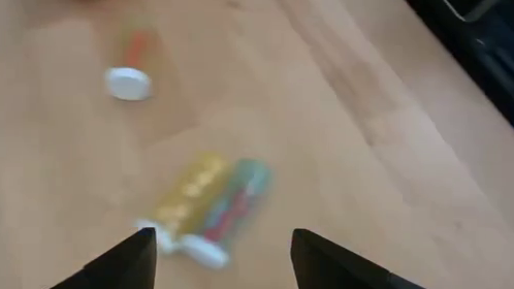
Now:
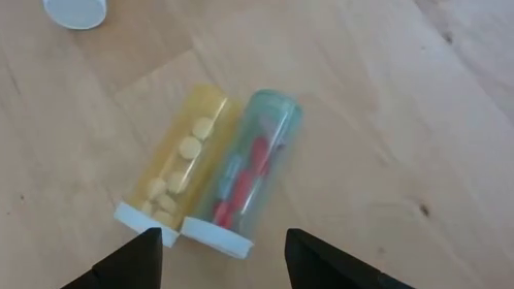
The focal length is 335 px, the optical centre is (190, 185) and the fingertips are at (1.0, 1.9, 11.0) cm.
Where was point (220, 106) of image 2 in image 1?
[215, 166]
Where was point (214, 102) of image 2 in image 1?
[211, 162]
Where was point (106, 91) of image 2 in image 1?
[139, 145]
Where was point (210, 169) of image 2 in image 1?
[204, 207]
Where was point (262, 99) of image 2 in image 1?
[244, 164]
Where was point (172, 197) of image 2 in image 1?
[175, 221]
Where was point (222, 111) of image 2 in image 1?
[216, 169]
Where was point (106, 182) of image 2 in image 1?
[129, 206]
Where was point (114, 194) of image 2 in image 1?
[133, 214]
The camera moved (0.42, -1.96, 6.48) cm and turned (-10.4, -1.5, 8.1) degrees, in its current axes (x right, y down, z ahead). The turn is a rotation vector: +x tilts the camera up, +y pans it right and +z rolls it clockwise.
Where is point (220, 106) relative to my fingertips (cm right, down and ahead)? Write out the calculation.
In image 1: (215, 166)
Lens distortion: small
Without the rotation = (215, 166) rotated by (10.4, 1.5, -8.1) degrees = (217, 100)
Parallax in y = 100 - 106 = -6 px, too small to triangulate
Depth by eye ≈ 14.7 cm
Right of the camera = (x - centre x) * depth / focal length = (220 - 190) * 14.7 / 335 = 1.3 cm
Down from the camera = (y - centre y) * depth / focal length = (106 - 185) * 14.7 / 335 = -3.5 cm
From the fingertips = (right, down, depth) - fingertips = (1.3, -3.5, 14.7) - (1.0, 1.9, 11.0) = (0.3, -5.4, 3.7) cm
Between the fingers? no
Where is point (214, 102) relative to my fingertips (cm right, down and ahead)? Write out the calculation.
In image 1: (211, 162)
Lens distortion: small
Without the rotation = (211, 162) rotated by (10.4, 1.5, -8.1) degrees = (213, 96)
Parallax in y = 96 - 102 = -6 px, too small to triangulate
Depth by eye ≈ 14.8 cm
Right of the camera = (x - centre x) * depth / focal length = (214 - 190) * 14.8 / 335 = 1.1 cm
Down from the camera = (y - centre y) * depth / focal length = (102 - 185) * 14.8 / 335 = -3.7 cm
From the fingertips = (right, down, depth) - fingertips = (1.1, -3.7, 14.8) - (1.0, 1.9, 11.0) = (0.1, -5.6, 3.8) cm
Between the fingers? no
